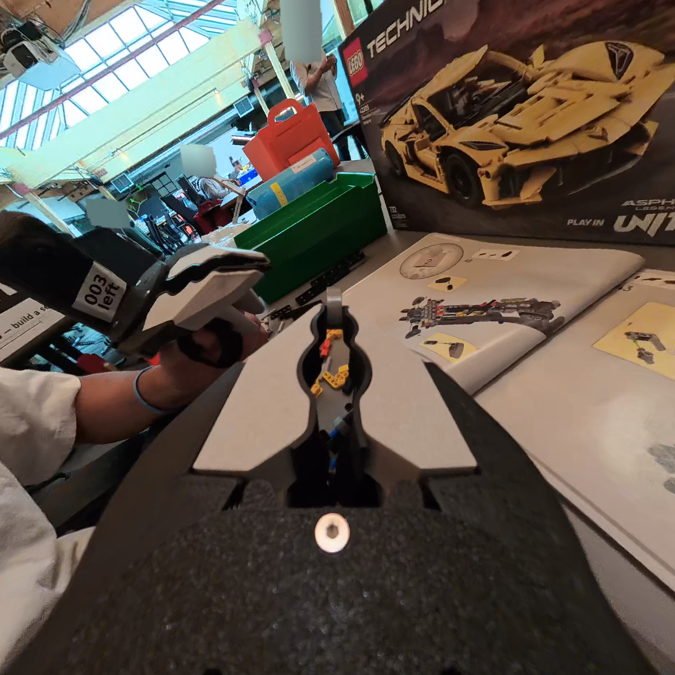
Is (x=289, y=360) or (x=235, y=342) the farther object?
(x=235, y=342)

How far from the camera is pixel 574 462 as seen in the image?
6.34 inches

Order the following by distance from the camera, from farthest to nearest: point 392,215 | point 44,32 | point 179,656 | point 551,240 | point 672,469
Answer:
point 44,32 → point 392,215 → point 551,240 → point 672,469 → point 179,656

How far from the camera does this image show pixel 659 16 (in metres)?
0.17

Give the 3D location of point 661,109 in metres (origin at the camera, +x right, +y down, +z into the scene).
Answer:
(0.224, -0.158, 0.196)

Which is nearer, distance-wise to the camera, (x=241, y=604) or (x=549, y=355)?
(x=241, y=604)

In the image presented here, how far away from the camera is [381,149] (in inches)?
16.63

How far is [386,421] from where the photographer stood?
0.246ft

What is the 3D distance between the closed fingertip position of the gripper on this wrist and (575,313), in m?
0.20

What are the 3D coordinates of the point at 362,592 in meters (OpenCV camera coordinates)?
(0.004, 0.039, 0.043)

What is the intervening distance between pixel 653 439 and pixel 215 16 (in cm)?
777.3

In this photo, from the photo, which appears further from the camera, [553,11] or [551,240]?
[551,240]

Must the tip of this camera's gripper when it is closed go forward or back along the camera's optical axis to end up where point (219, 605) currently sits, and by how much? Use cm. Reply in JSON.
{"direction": "back", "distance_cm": 11.1}

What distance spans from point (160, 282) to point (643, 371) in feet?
1.10

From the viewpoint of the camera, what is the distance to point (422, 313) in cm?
30.8

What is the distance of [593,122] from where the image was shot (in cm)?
22.7

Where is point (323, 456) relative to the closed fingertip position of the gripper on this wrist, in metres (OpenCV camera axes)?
(-0.011, 0.113, 0.080)

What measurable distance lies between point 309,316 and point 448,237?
1.206 feet

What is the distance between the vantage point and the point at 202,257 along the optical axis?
0.19 m

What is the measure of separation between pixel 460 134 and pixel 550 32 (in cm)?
10.3

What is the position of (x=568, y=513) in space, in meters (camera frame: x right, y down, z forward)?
(0.123, 0.093, 0.150)

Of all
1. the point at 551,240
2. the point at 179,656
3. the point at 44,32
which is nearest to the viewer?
the point at 179,656

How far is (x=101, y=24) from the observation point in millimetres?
3560

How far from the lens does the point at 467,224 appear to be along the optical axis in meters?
0.38

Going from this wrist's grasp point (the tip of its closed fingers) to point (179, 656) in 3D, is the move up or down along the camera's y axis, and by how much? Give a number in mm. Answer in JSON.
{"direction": "down", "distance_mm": 57}

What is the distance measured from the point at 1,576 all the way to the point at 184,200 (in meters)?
5.71

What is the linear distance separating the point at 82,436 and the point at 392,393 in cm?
44.3
